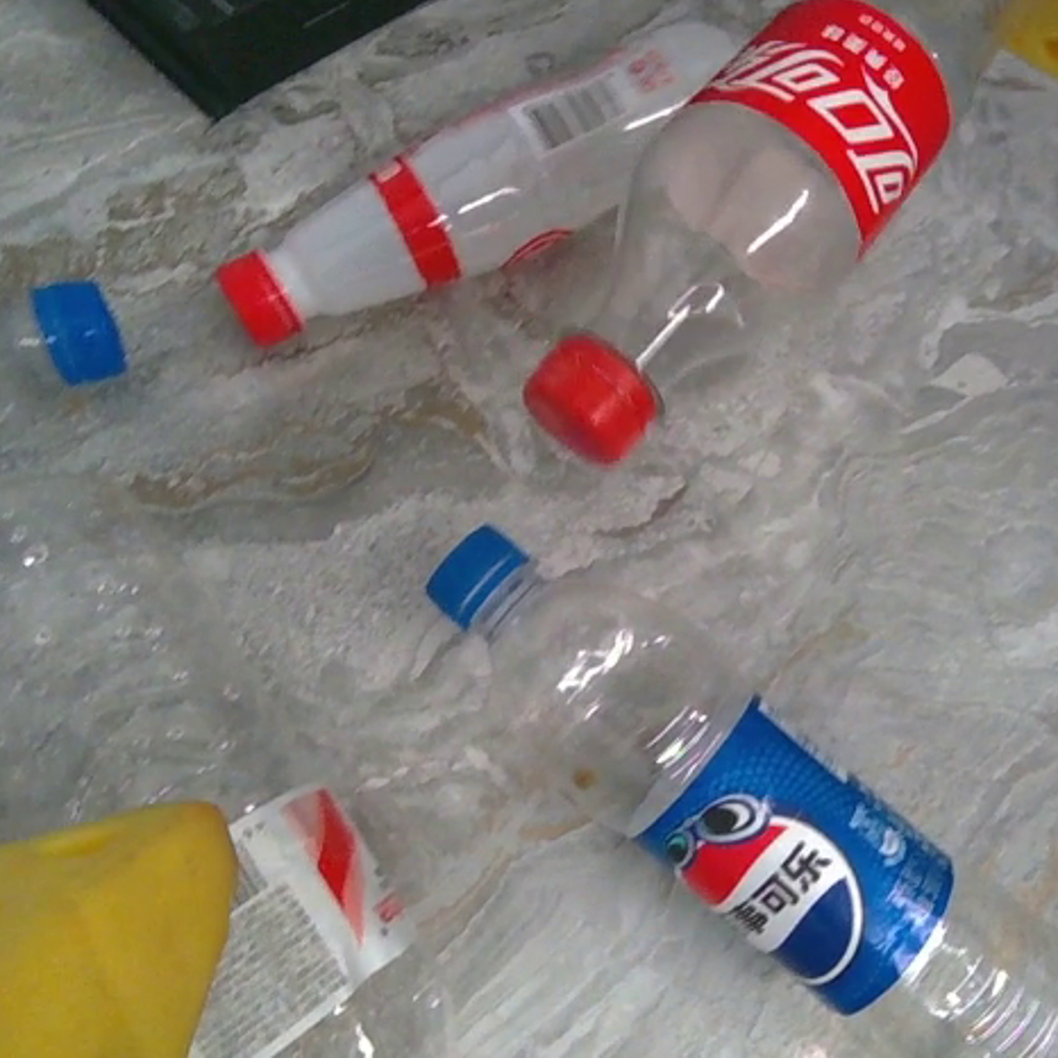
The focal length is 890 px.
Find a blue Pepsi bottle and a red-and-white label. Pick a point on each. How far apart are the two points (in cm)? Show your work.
Blue Pepsi bottle: at (927, 961), depth ≈ 24.4 cm
Red-and-white label: at (836, 69), depth ≈ 21.4 cm
Offset across the image ≈ 23.3 cm
Depth offset = 24.4 - 21.4 = 3.0 cm
Distance = √(offset across the image² + depth offset²) = √(23.3² + 3.0²) = 23.5 cm
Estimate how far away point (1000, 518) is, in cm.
36.2
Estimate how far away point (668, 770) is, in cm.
24.8
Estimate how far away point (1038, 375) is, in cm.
39.4
